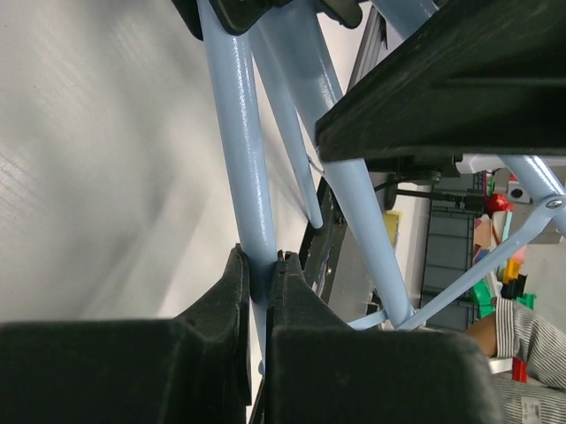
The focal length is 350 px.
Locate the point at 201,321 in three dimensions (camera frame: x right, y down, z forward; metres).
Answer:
(-0.018, 0.023, 0.075)

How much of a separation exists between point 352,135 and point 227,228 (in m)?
0.139

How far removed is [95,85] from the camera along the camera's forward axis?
0.125m

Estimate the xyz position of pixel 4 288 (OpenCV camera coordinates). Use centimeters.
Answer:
(-8.6, 2.2, 10.4)

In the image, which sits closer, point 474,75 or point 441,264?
point 474,75

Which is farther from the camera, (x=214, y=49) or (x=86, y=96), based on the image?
(x=86, y=96)

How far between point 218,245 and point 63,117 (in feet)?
0.382

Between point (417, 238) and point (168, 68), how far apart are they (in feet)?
8.338

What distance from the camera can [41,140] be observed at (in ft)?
0.359

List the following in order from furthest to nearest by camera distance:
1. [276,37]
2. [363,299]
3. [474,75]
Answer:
[363,299] > [276,37] > [474,75]

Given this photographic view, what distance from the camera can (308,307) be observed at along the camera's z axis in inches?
3.33

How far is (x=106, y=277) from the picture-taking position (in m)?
0.139

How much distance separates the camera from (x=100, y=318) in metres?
0.138

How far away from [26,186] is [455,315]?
2457mm

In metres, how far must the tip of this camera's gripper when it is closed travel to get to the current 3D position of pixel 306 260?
0.248

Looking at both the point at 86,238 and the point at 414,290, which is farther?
the point at 414,290

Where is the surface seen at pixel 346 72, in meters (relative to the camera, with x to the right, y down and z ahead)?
(0.081, -0.191, 0.459)

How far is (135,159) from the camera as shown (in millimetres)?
146

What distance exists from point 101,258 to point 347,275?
0.488 metres

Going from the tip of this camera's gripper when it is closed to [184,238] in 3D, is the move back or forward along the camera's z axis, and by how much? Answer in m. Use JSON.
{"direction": "forward", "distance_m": 0.033}

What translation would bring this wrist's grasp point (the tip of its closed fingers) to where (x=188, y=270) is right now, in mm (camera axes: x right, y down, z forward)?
(-46, 11, 40)

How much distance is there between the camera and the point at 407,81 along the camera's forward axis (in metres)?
0.088

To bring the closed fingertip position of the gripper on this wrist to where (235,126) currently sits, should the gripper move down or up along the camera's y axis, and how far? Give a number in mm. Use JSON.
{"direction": "up", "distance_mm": 46}

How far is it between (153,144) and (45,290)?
0.073 meters

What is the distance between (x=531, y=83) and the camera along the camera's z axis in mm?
89

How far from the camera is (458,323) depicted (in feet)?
7.056

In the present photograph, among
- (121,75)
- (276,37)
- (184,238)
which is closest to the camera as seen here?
(276,37)
